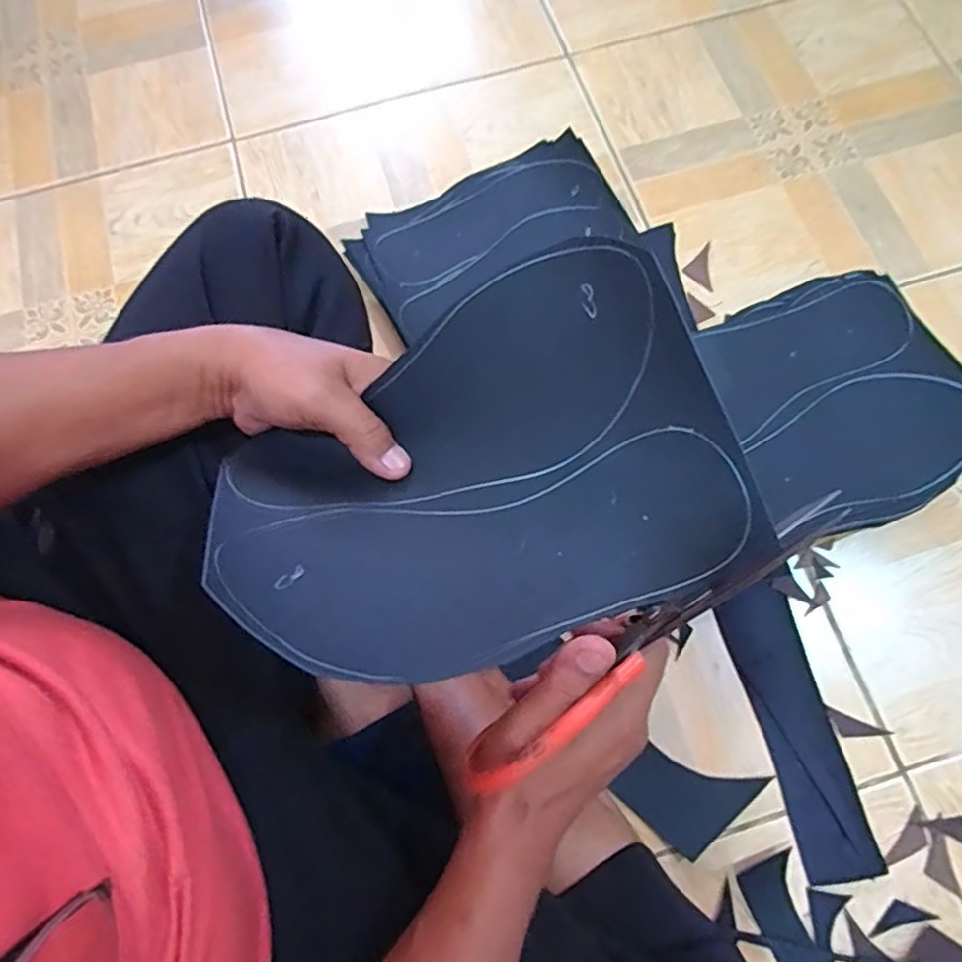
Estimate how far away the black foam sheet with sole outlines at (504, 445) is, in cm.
30.1
